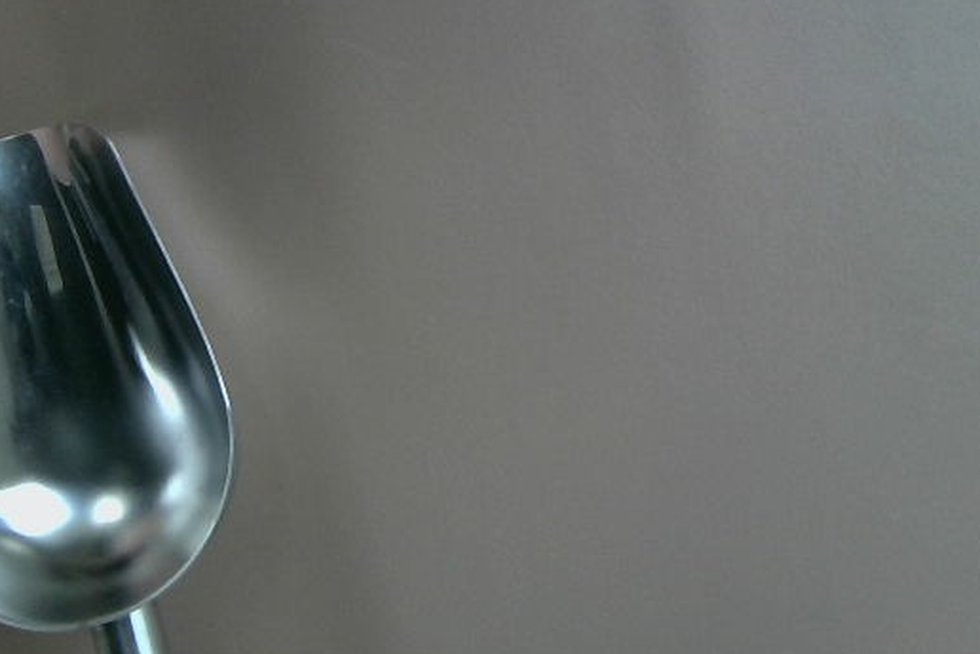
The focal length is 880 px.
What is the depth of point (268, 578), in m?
0.295
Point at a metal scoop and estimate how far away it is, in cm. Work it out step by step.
Position in the image: (65, 417)
Opposite edges: (45, 129), (77, 628)
Apparent span = sqrt((77 - 45)^2 + (628 - 129)^2) = 500 px
Physical span: about 14.9 cm
Depth = focal length * physical span / apparent span = 880 * 14.9 / 500 = 26.2 cm
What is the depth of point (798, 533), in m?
0.298
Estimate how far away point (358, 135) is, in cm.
28.5
